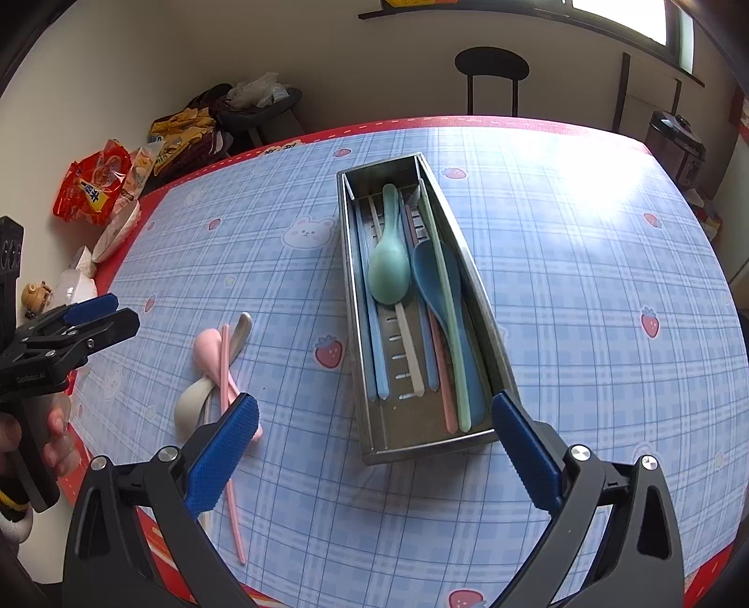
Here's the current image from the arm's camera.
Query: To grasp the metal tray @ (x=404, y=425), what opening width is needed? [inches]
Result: 3.8 in
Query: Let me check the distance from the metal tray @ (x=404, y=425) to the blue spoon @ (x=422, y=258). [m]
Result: 0.132 m
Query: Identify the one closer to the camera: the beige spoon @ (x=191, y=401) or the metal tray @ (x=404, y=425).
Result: The metal tray
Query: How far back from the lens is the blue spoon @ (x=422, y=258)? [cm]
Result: 23.2 cm
